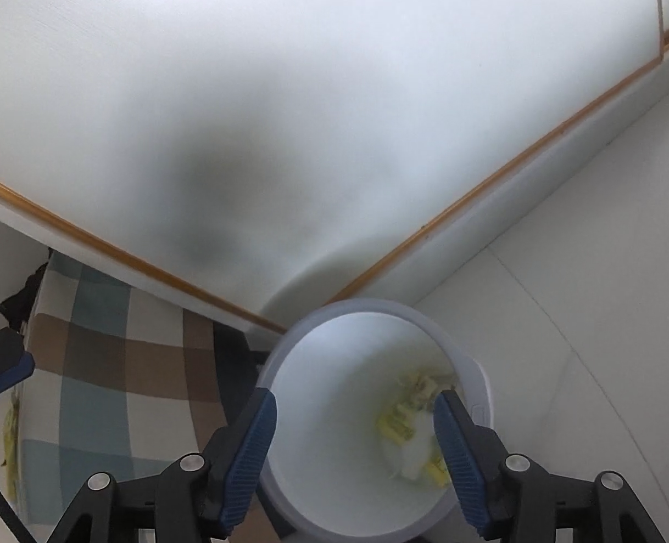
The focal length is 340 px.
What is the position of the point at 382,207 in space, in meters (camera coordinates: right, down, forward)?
(0.048, -0.067, 0.341)

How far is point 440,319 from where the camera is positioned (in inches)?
18.19

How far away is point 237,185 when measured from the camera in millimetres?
265

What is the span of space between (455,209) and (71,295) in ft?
1.420

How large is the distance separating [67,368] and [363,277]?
33.4 cm

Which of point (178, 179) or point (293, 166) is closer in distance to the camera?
point (178, 179)

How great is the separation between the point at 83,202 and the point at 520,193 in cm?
48.3

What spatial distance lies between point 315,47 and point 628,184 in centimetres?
48.0

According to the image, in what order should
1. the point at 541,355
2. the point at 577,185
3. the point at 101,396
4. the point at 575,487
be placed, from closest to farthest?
the point at 575,487, the point at 101,396, the point at 541,355, the point at 577,185

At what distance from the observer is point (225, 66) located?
192mm

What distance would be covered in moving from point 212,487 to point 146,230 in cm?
24.5

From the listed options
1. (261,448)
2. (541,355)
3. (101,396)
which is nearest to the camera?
(261,448)

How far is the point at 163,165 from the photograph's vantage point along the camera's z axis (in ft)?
0.737

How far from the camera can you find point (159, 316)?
0.330 metres

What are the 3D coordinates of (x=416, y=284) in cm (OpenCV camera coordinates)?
(11.1, 1.7, 45.2)

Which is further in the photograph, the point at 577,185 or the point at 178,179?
the point at 577,185

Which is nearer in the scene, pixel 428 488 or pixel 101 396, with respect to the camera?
pixel 101 396

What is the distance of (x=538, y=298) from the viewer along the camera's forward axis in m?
0.390

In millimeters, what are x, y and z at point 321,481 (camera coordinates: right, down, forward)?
(-16, 208, 290)

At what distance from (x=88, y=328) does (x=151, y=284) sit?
83 millimetres

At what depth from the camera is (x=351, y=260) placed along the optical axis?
0.381 meters

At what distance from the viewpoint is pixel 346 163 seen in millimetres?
289

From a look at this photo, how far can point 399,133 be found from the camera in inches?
11.14
